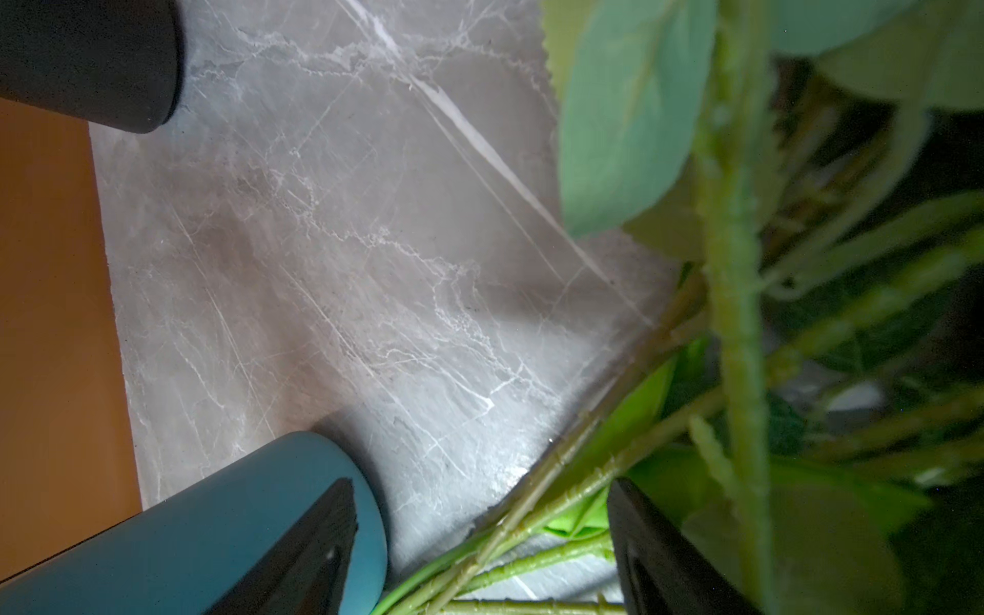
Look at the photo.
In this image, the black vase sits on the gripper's left.
